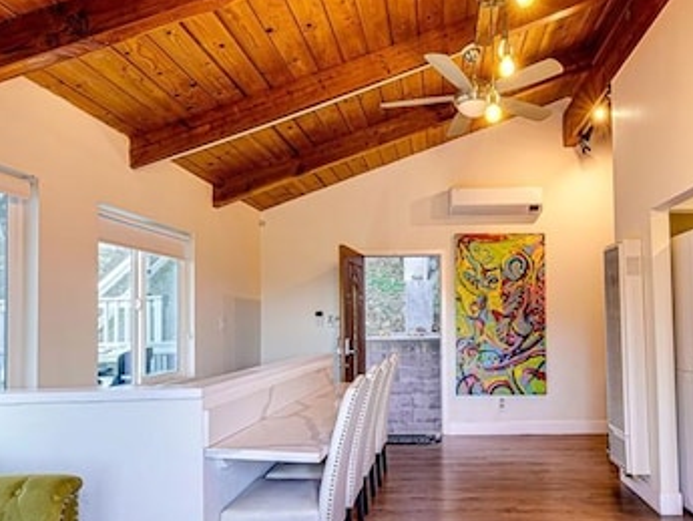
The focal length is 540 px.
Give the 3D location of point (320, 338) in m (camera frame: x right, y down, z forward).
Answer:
(-0.25, 0.91, 6.26)

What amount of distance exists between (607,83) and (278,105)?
2600mm

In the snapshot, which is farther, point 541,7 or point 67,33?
point 541,7

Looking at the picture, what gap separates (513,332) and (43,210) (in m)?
4.25

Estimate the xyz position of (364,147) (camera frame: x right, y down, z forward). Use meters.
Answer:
(0.21, -1.04, 5.15)

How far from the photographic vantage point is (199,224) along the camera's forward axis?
507cm

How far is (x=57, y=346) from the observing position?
10.6 ft

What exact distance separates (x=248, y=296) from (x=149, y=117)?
260 cm

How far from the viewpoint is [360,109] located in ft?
15.3

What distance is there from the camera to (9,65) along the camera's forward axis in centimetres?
270

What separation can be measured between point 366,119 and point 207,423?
328cm

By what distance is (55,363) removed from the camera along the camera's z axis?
320 centimetres

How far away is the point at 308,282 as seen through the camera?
20.7 ft

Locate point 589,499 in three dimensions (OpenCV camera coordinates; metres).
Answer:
(1.68, 1.66, 3.39)

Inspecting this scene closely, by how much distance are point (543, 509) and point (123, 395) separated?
2594mm

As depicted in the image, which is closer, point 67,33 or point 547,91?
point 67,33

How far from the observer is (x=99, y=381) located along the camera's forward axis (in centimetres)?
383

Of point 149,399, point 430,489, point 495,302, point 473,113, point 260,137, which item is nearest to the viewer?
point 149,399

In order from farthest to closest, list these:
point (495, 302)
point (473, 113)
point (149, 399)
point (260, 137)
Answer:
point (495, 302)
point (260, 137)
point (473, 113)
point (149, 399)

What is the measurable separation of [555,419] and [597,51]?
3.65 meters

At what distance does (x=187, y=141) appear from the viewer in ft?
13.1

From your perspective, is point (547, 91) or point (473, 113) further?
point (547, 91)

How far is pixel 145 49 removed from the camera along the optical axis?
3139 mm
